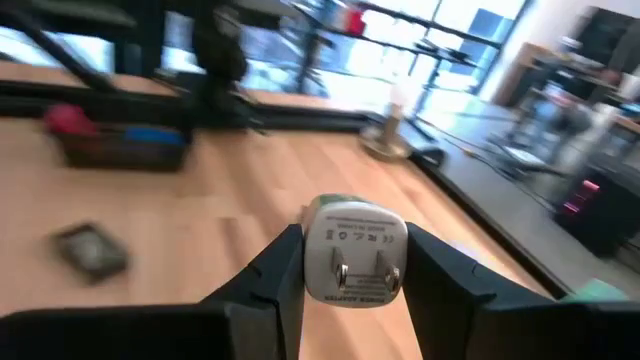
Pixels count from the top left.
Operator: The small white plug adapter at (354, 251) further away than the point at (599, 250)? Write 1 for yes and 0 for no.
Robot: 0
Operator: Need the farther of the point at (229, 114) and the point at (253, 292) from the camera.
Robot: point at (229, 114)
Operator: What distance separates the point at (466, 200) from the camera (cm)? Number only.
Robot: 57
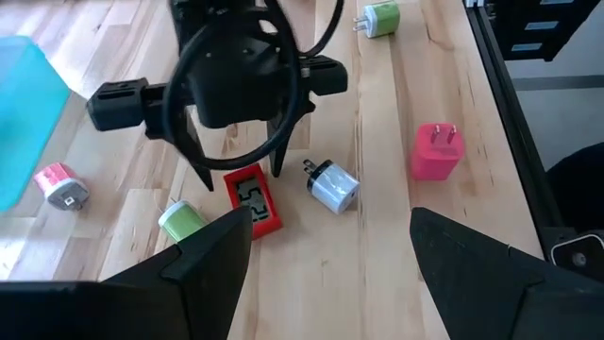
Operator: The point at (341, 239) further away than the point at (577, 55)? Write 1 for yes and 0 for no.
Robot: 0
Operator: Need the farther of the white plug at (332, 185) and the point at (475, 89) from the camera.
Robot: point at (475, 89)
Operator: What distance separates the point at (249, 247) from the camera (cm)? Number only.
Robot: 10
